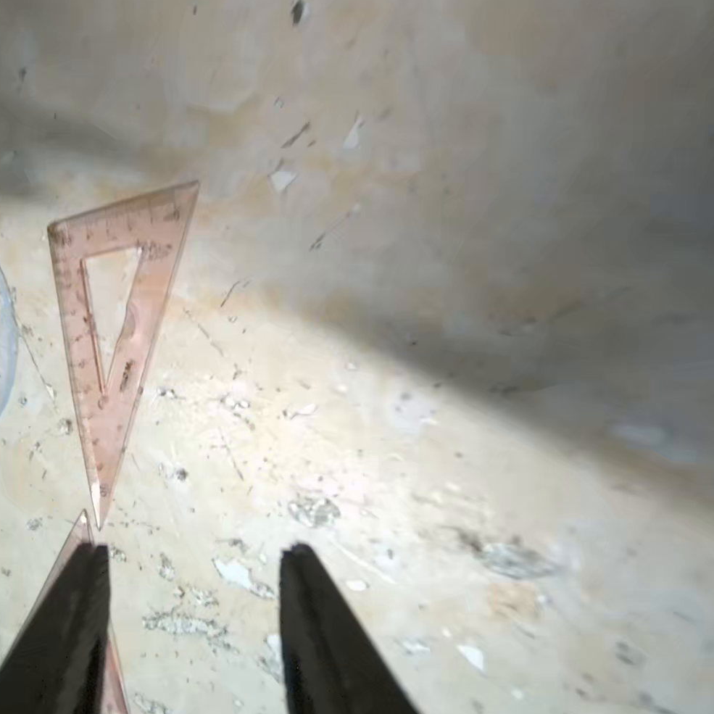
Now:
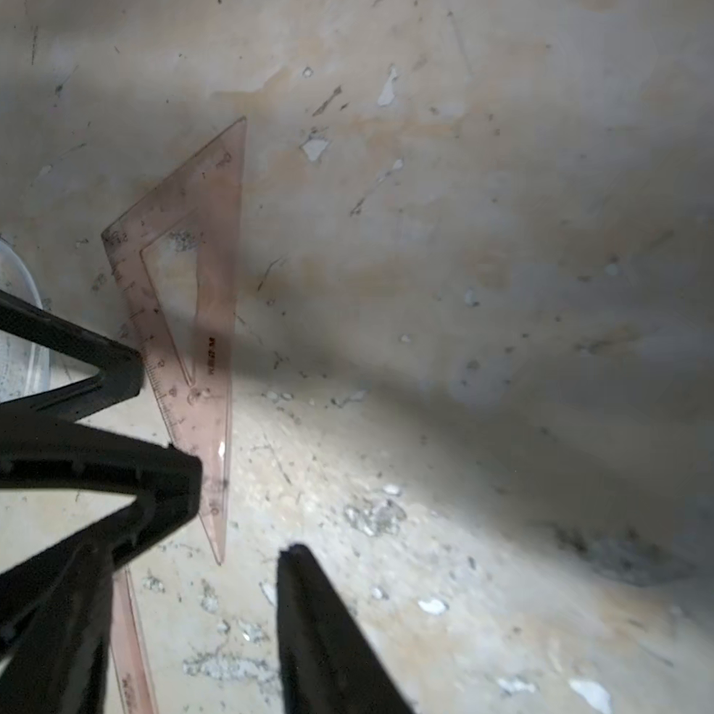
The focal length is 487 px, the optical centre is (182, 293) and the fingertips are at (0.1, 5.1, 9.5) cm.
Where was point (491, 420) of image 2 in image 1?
[417, 442]
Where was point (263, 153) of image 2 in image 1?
[232, 176]
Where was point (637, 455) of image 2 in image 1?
[528, 481]
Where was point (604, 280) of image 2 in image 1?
[520, 336]
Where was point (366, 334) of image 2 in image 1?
[317, 358]
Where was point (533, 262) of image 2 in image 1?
[465, 313]
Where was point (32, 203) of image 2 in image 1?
out of view
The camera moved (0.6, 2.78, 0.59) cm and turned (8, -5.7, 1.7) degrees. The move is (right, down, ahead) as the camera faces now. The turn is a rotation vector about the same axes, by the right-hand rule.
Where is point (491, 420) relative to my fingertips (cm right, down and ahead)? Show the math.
In image 1: (417, 442)
Lens distortion: small
Corrected for the turn = (417, 442) rotated by (-8, 5.7, -1.7) degrees = (502, 523)
Shift in y = 523 - 420 = 103 px
Pixels from centre = 523 - 293 = 230 px
Depth = (focal length * move down - pixels from centre * move ahead) / shift = (487 * 2.78 - 230 * 0.59) / 103 = (1353.86 - 135.7) / 103 = 1218.16 / 103 = 11.8 cm
Right of the camera: about 7.5 cm
Down from the camera: about 2.9 cm
Offset = (right, down, depth) - fingertips = (7.5, 2.9, 11.8) - (0.1, 5.1, 9.5) = (7.4, -2.2, 2.3) cm
Would the fingertips close on that exact spot? no
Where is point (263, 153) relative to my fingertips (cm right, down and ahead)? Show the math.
In image 1: (232, 176)
Lens distortion: small
Corrected for the turn = (232, 176) rotated by (-8, 5.7, -1.7) degrees = (277, 243)
Shift in y = 243 - 153 = 90 px
Pixels from centre = 243 - 293 = -50 px
Depth = (focal length * move down - pixels from centre * move ahead) / shift = (487 * 2.78 - (-50) * 0.59) / 90 = (1353.86 - (-29.5)) / 90 = 1383.36 / 90 = 15.4 cm
Right of the camera: about 2.5 cm
Down from the camera: about -4.1 cm
Offset = (right, down, depth) - fingertips = (2.5, -4.1, 15.4) - (0.1, 5.1, 9.5) = (2.4, -9.2, 5.9) cm
Would the fingertips close on that exact spot? no
